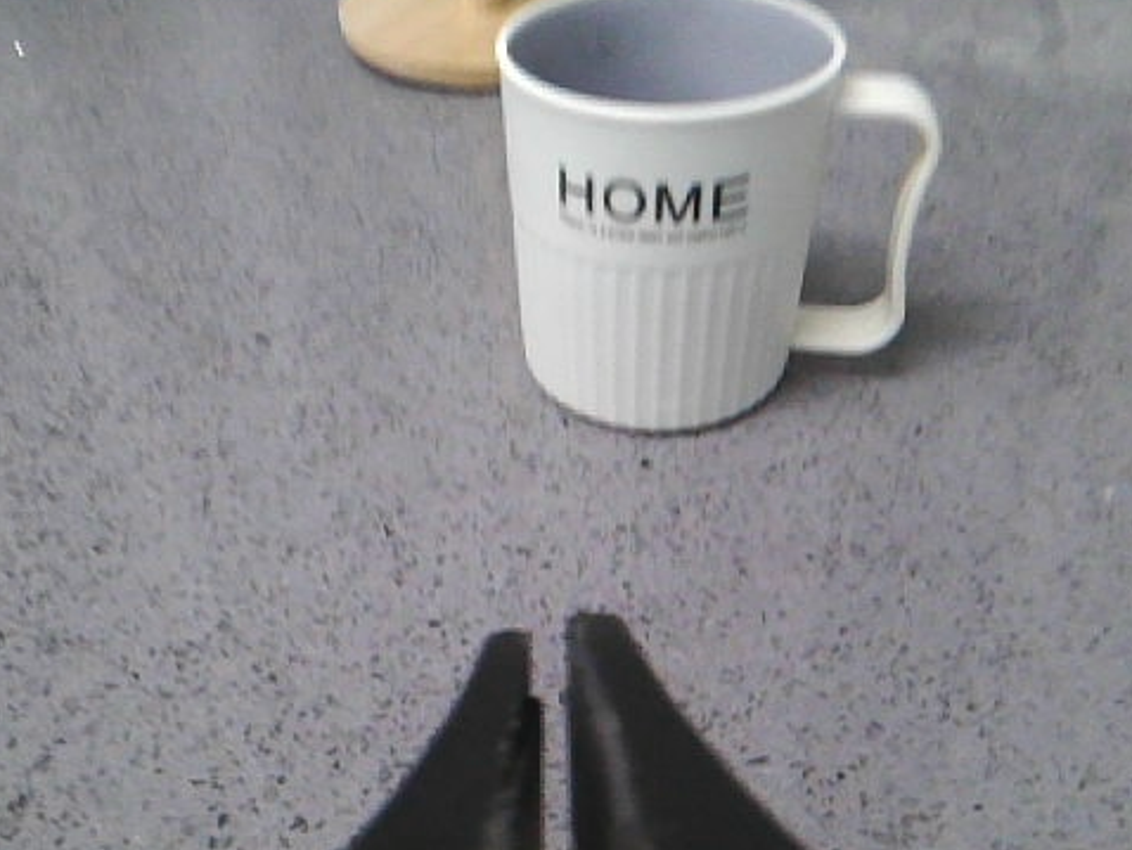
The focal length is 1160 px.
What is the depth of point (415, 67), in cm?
47.6
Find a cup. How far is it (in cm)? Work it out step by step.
Location: (642, 311)
Endpoints: (514, 215), (927, 180)
Size in pixels = √((927 - 514)² + (215 - 180)²) = 414 px
Real size ≈ 10.0 cm
Distance = focal length · real size / size in pixels = 1160 · 10.0 / 414 = 28.0 cm
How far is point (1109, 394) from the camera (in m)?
0.317
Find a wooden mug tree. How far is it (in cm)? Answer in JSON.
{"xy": [422, 17], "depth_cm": 50.7}
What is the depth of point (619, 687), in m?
0.098
